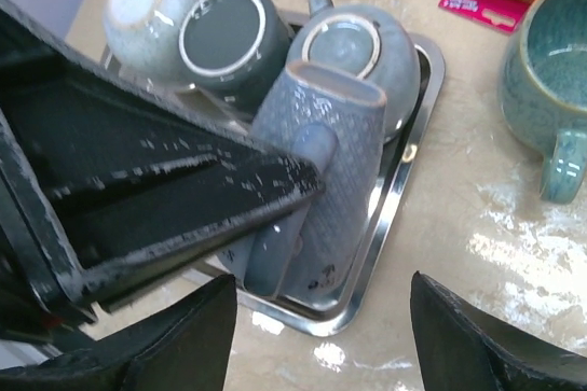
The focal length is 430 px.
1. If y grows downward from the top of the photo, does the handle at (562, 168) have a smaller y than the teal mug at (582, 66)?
no
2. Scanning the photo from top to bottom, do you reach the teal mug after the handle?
no
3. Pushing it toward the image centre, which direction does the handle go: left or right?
left
